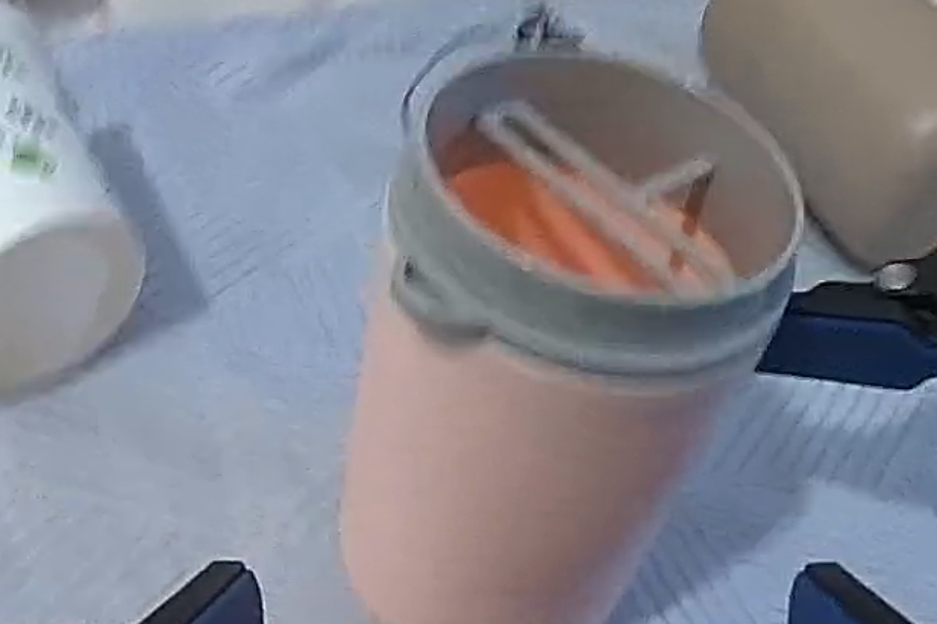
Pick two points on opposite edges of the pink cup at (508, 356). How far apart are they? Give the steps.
Actual span ≈ 5.3 cm
Endpoints: (367, 331), (730, 396)
Apparent span = √((730 - 367)² + (396 - 331)²) = 369 px
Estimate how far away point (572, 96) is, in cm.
17.8
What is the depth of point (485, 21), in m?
0.384
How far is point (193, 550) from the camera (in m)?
0.222
